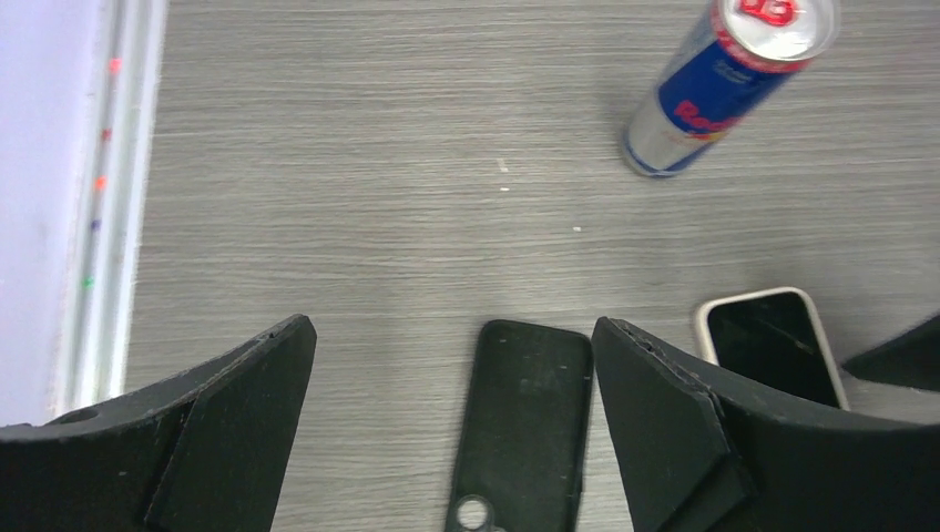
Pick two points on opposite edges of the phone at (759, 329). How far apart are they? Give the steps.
Real span ≈ 8.5 cm
Edge pixels: (699, 309), (830, 353)
Apparent span = √((830 − 699)² + (353 − 309)²) = 138 px
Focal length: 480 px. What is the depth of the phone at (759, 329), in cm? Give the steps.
Distance = focal length × real span / apparent span = 480 × 8.5 / 138 = 29.6 cm
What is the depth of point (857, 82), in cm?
35.4
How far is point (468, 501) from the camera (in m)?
0.283
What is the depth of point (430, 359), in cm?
30.4
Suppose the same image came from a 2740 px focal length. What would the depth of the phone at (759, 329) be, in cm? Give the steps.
Distance = focal length × real span / apparent span = 2740 × 8.5 / 138 = 168.8 cm
